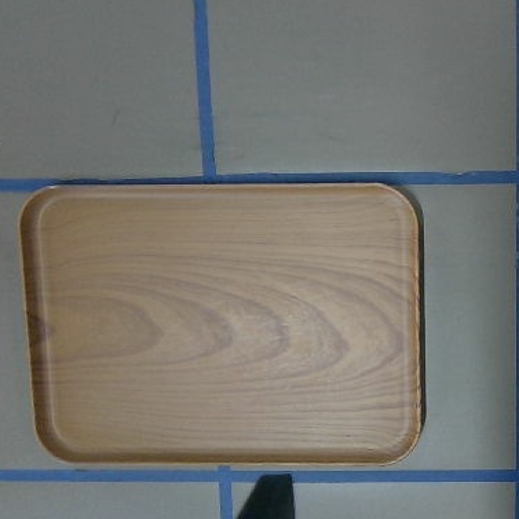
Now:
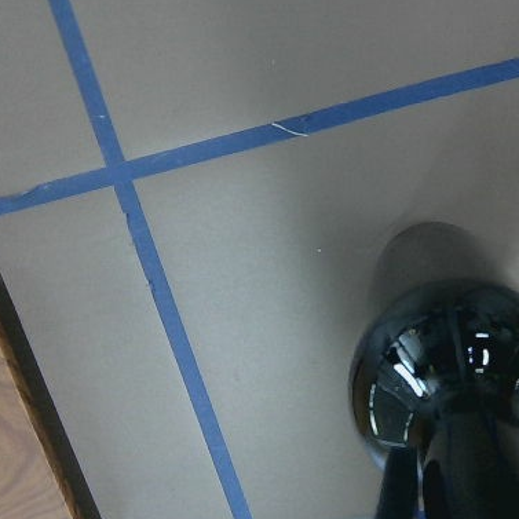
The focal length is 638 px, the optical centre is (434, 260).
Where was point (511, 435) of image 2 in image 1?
moved
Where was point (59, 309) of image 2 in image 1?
[452, 255]
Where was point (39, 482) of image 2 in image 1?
[394, 371]
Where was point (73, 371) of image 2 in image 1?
[445, 299]
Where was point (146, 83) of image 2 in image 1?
out of view
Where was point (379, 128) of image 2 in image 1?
out of view
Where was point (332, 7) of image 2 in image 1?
out of view
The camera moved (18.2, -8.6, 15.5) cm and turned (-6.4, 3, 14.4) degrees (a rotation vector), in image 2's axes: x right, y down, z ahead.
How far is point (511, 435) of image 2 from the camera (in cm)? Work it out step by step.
In image 1: it moved, so can't triangulate
Depth by eye ≈ 16.0 cm
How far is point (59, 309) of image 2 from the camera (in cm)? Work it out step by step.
In image 1: (452, 255)
Lens distortion: small
Corrected for the turn = (452, 255) rotated by (6.4, -3, -14.4) degrees = (408, 184)
Disparity in x = 408 − 59 = 349 px
Pixels from centre = 408 − 434 = -26 px
Depth = (focal length × move right − pixels from centre × move ahead) / disparity = (638 × 18.2 − (-26) × 15.5) / 349 = (11611.6 − (-403)) / 349 = 12014.6 / 349 = 34.4 cm
